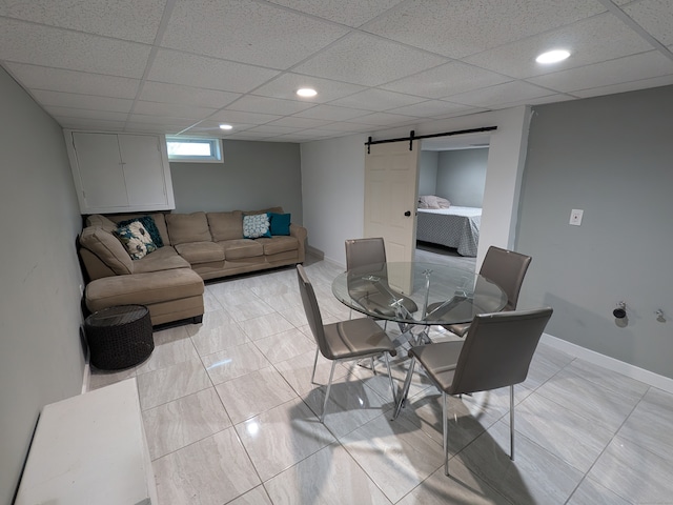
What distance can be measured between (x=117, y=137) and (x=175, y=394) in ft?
11.0

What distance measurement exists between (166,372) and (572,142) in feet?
11.8

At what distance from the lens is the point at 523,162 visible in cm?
262

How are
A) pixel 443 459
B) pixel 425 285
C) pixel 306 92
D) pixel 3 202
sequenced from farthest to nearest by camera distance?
pixel 425 285, pixel 306 92, pixel 443 459, pixel 3 202

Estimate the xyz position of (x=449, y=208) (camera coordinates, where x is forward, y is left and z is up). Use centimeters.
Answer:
(647, -241, 93)

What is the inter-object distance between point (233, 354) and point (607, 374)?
2.95 m

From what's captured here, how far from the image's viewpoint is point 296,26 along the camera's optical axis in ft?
3.71

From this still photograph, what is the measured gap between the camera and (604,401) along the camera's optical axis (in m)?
2.03

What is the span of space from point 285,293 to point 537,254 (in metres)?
2.75

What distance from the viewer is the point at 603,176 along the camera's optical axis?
2.22m

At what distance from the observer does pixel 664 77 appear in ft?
5.66

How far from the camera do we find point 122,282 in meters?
2.77

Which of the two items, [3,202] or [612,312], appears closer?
[3,202]

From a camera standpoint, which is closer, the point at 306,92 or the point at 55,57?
the point at 55,57

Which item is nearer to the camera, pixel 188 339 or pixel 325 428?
pixel 325 428

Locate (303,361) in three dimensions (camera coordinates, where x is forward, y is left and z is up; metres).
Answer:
(2.46, 0.27, -0.88)

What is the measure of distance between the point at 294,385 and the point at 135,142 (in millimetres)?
3705

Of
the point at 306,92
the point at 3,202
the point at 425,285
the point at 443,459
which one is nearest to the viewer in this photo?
the point at 3,202

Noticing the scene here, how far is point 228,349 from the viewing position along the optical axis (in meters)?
2.64

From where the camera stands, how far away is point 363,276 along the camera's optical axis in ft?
8.68

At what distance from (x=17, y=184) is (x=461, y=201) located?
7.28 meters

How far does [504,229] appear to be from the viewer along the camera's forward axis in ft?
9.11

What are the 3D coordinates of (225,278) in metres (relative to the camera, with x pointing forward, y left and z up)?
(4.46, 1.63, -0.38)
